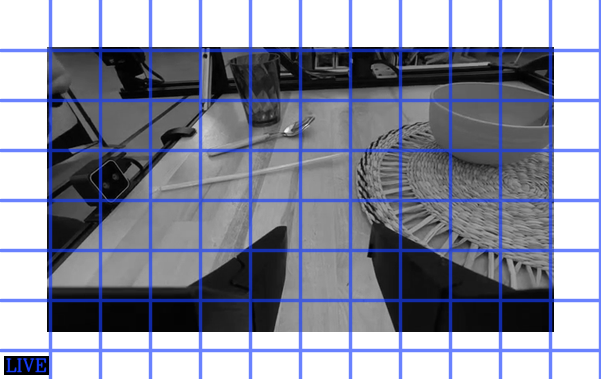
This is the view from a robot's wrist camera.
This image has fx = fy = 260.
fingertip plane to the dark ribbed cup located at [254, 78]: 381 mm.
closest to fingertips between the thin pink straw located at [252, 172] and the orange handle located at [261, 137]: The thin pink straw.
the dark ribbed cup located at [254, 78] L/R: Left.
